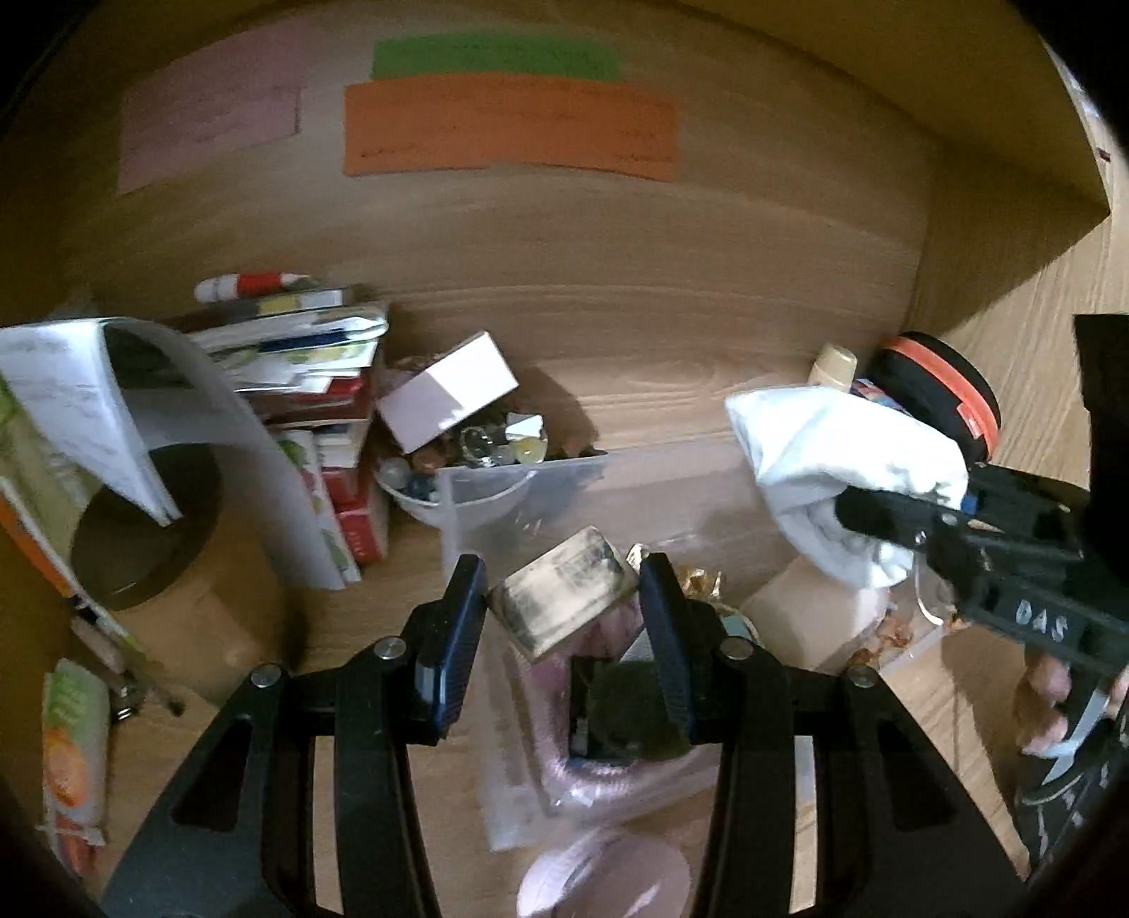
[request] Toward the small worn block seen at (562, 597): does the white carton seen at (449, 400) go closer to the camera or farther from the camera?
[reply] closer
[request] Which way along the image's horizontal axis does the dark round tin seen at (625, 714) need to go to meet the white carton seen at (449, 400)? Reply with left or right.
[reply] left
[request] Which horizontal direction does the white cloth pouch take toward the small worn block seen at (562, 597) in this image, right or left?
[reply] left
[request] If the robot picked up the white carton seen at (449, 400) and carried it to the white cloth pouch, would that object end up farther from the camera or closer to it than where it started?
[reply] closer
[request] Which way, up or down in the image, would the white cloth pouch have to slide to end up at the dark round tin seen at (625, 714)?
[reply] down
[request] Is the dark round tin seen at (625, 714) at a smaller or larger distance from the camera than the white carton seen at (449, 400)? Say closer or farther.
[reply] closer
[request] To head to the white carton seen at (449, 400), should the small worn block seen at (562, 597) move down or up in the image?
[reply] up
